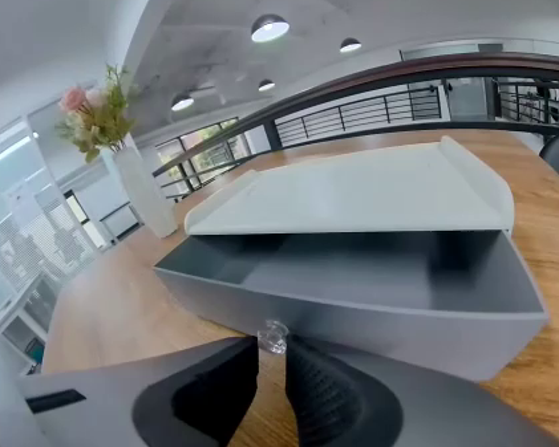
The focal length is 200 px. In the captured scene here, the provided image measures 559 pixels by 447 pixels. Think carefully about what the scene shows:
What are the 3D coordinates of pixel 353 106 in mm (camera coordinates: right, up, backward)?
(2381, 3746, -5786)

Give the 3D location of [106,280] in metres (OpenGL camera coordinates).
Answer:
(-0.384, -0.122, -0.348)

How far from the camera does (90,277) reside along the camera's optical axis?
0.402 meters

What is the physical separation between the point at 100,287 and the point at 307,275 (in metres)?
0.455

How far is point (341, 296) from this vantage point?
140 millimetres

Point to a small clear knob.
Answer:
[274,338]

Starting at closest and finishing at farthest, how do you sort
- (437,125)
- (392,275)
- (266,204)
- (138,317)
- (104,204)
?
(392,275), (266,204), (138,317), (437,125), (104,204)

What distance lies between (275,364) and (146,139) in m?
5.889

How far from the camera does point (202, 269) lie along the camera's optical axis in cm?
18.9

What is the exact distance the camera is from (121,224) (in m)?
4.146

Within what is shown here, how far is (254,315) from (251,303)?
12mm

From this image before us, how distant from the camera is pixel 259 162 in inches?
34.68

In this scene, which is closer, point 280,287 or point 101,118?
point 280,287

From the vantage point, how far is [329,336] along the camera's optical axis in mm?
104

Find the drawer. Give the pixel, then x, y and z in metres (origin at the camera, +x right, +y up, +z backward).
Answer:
(373, 293), at (0.070, -0.051, -0.136)

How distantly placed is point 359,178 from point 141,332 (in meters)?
0.283

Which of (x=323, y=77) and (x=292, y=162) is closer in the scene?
(x=292, y=162)

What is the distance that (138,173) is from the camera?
36.6 cm

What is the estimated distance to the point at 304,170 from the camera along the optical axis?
221 millimetres
